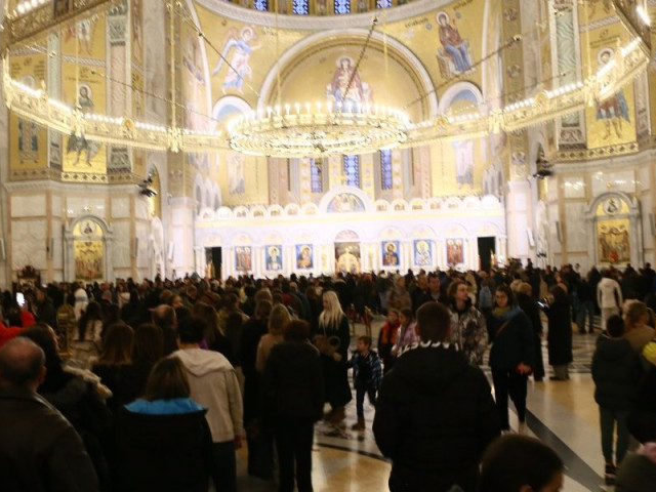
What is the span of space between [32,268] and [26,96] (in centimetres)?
964

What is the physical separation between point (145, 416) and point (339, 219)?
91.3ft

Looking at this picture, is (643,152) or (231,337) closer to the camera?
(231,337)

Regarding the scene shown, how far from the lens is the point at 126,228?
22442 millimetres

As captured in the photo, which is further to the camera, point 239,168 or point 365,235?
point 239,168

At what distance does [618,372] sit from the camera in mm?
5434

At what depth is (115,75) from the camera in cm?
2252

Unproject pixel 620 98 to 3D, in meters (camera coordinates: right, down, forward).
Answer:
(8.20, -4.14, 20.29)

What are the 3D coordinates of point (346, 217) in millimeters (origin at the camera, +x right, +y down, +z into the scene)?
(822, -1249, 31078)

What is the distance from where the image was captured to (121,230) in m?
22.4

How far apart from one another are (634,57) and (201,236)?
2153 centimetres

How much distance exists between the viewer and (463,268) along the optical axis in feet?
98.7

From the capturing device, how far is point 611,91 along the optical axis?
45.8 feet

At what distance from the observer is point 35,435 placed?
2.62m

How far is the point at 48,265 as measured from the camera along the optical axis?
2095cm

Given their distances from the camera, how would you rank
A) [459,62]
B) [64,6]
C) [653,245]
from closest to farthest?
[64,6] → [653,245] → [459,62]

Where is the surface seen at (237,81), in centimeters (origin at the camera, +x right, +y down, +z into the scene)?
(-490, -887, 3740)

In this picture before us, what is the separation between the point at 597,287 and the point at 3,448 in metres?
14.4

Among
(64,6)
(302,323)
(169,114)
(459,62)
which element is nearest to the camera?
(302,323)

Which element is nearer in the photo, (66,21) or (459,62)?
(66,21)

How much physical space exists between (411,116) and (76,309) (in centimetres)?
2968

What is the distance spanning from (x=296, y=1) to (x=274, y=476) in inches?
1432

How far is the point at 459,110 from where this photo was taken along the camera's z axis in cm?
3690
